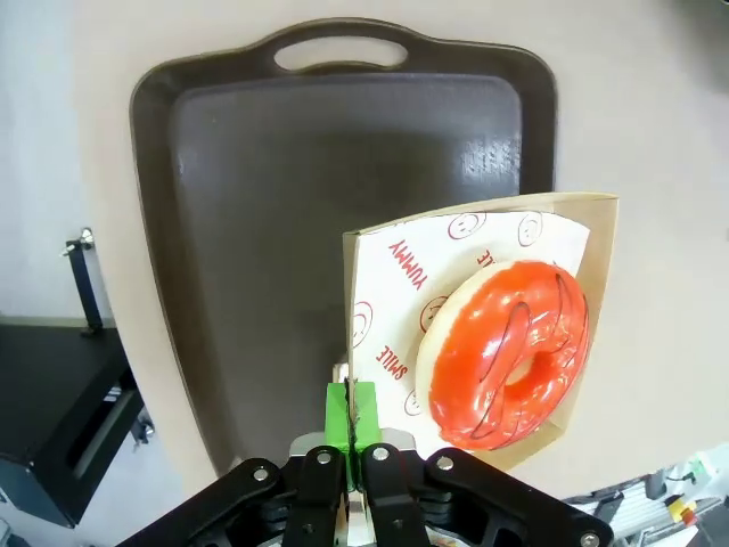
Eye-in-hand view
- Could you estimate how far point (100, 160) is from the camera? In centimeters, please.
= 26.6
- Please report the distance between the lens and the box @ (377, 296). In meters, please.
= 0.132
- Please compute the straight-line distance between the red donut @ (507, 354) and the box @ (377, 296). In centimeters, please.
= 5.2
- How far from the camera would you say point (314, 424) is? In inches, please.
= 14.2
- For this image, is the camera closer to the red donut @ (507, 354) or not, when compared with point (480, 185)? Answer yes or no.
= Yes.
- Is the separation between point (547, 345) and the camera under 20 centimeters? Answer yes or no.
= Yes.
